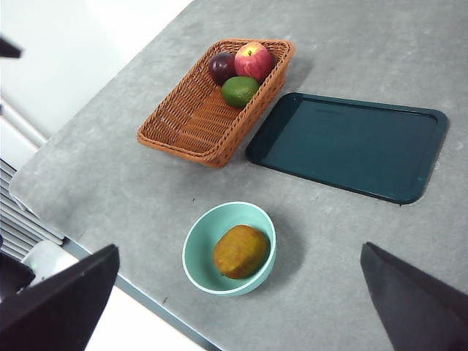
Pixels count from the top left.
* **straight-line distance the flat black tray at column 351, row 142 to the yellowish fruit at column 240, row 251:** 23.5 centimetres.
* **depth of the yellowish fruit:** 40.3 centimetres.
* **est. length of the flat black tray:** 27.1 centimetres.
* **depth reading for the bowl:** 43.4 centimetres.
